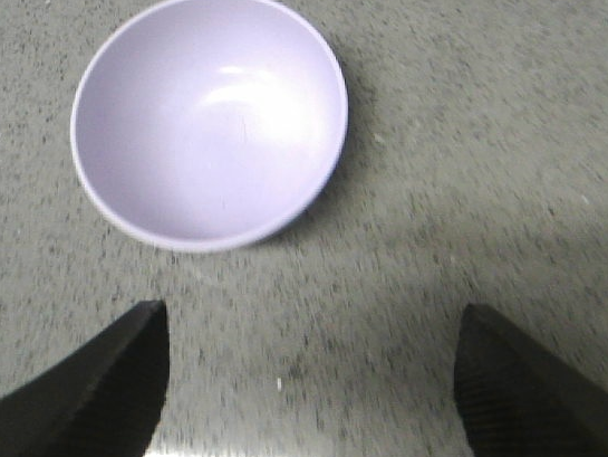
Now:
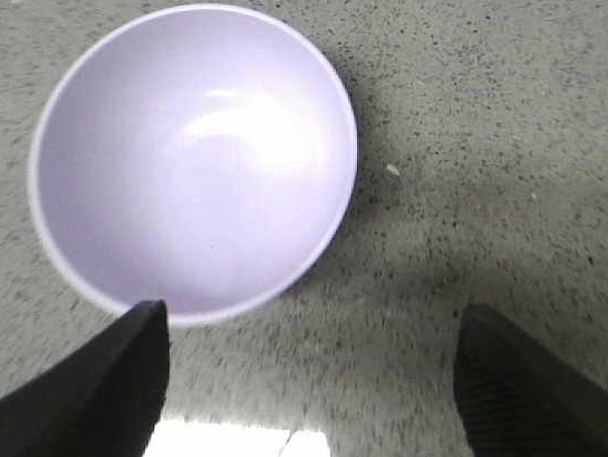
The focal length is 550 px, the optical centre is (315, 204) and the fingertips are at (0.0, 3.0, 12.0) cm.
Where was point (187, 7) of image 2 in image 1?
out of view
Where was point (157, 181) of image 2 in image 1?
[176, 147]
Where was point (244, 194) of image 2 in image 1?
[251, 160]
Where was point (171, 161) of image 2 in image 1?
[188, 130]
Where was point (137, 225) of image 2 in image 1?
[159, 182]
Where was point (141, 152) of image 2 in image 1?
[161, 122]
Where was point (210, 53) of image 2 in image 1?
[221, 35]
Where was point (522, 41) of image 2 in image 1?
[488, 30]
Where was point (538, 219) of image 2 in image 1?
[505, 176]
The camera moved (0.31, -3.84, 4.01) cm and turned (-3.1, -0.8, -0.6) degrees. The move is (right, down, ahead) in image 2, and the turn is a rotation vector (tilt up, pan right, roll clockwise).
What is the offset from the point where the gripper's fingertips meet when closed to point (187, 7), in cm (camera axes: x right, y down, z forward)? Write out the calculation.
Match in image 1: out of view, so can't triangulate
Depth: about 24.7 cm
Right of the camera = (x - centre x) * depth / focal length = (187 - 315) * 24.7 / 550 = -5.7 cm
Down from the camera = (y - centre y) * depth / focal length = (7 - 204) * 24.7 / 550 = -8.8 cm
From the fingertips = (right, down, depth) - fingertips = (-5.7, -8.8, 24.7) - (0.0, 3.0, 12.0) = (-5.7, -11.8, 12.7) cm
If I closed now, would that point be between the fingertips? no
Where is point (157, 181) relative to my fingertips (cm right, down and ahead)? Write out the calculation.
Match in image 1: (176, 147)
Lens distortion: small
Corrected for the turn = (176, 147) rotated by (3.1, 0.8, 0.6) degrees = (184, 116)
Shift in y = 116 - 181 = -65 px
Pixels from centre = 116 - 204 = -88 px
Depth = (focal length * move down - pixels from centre * move ahead) / shift = (550 * (-3.84) - (-88) * 4.01) / (-65) = (-2112 - (-352.88)) / (-65) = -1759.12 / (-65) = 27.1 cm
Right of the camera = (x - centre x) * depth / focal length = (157 - 315) * 27.1 / 550 = -7.8 cm
Down from the camera = (y - centre y) * depth / focal length = (181 - 204) * 27.1 / 550 = -1.1 cm
From the fingertips = (right, down, depth) - fingertips = (-7.8, -1.1, 27.1) - (0.0, 3.0, 12.0) = (-7.8, -4.1, 15.1) cm
If I closed now, would that point be between the fingertips? no
